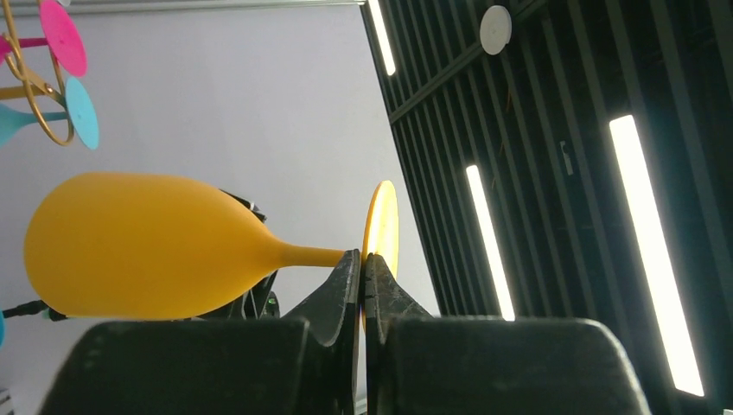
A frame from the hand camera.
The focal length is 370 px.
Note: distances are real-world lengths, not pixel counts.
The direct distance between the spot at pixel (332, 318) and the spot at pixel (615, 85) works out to 6.0 feet.
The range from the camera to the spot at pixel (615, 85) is 4.9 feet.
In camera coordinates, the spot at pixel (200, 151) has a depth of 2.8 feet.
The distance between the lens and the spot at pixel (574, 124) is 5.4 feet.
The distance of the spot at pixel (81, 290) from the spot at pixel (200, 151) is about 2.6 feet.
